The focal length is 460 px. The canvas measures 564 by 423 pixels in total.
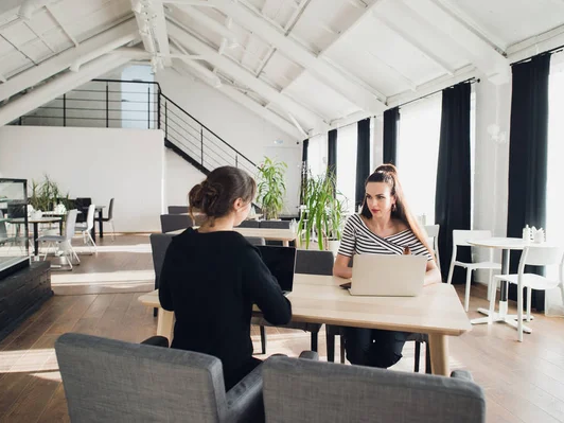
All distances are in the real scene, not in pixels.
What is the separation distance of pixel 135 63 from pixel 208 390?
12.5 m

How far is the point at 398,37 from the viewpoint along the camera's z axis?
6046mm

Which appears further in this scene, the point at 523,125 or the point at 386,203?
the point at 523,125

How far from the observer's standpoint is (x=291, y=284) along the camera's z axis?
188 cm

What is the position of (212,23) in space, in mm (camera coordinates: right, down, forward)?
(-1232, -3328, 8151)

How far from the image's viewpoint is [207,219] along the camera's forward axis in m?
1.50

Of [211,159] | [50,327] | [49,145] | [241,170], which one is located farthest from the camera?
[211,159]

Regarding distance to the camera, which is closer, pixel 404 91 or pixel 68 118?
pixel 404 91

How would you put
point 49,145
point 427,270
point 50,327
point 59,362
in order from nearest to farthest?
point 59,362, point 427,270, point 50,327, point 49,145

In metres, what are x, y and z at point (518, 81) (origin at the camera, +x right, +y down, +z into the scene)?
(2.40, -1.32, 4.68)

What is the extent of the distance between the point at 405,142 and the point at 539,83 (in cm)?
305

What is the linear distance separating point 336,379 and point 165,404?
0.41 m

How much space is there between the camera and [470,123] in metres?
5.65

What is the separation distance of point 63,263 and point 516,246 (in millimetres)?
5814

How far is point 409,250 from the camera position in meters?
2.29

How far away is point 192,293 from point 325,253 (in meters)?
1.39

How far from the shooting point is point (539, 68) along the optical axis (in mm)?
4398

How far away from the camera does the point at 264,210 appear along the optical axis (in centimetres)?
578

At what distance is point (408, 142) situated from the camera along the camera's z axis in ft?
24.0

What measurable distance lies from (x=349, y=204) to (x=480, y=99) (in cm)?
413

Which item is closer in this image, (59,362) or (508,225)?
(59,362)

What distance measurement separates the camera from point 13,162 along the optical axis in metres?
10.4

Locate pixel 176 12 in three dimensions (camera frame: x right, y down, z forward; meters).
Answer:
(-2.11, -3.99, 9.19)
